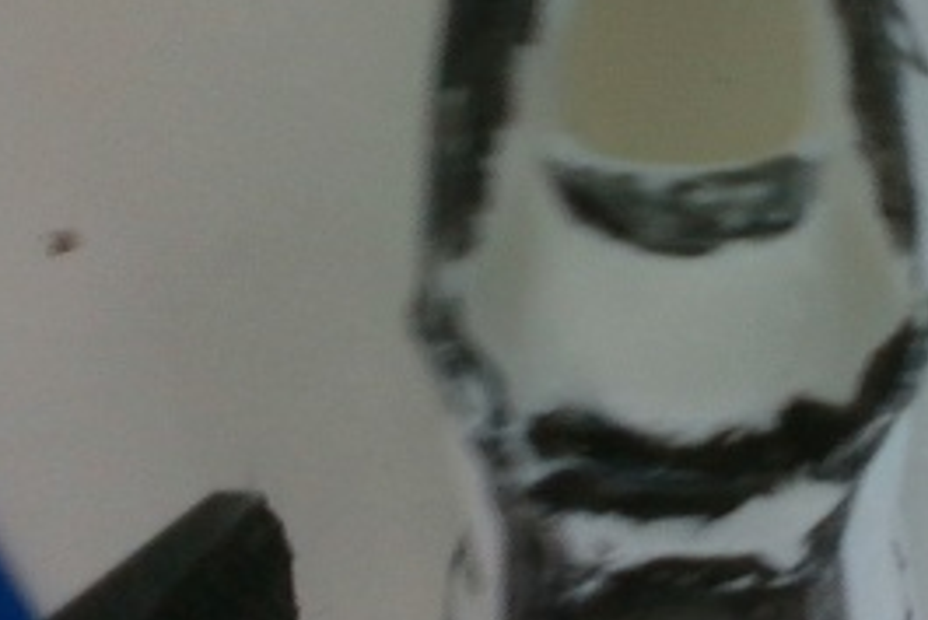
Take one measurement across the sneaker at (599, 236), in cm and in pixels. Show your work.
Physical size ≈ 4.7 cm
Edges: (421, 236), (919, 236)
Size in pixels = 919 − 421 = 498 px
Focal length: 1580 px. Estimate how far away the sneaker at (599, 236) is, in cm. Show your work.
Depth = focal length × physical size ÷ size in pixels = 1580 × 4.7 ÷ 498 = 14.9 cm
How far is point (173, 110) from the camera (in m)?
0.197
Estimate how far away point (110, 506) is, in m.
0.206
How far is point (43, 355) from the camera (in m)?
0.203
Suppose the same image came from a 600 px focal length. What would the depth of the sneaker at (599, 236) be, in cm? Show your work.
Depth = focal length × physical size ÷ size in pixels = 600 × 4.7 ÷ 498 = 5.7 cm
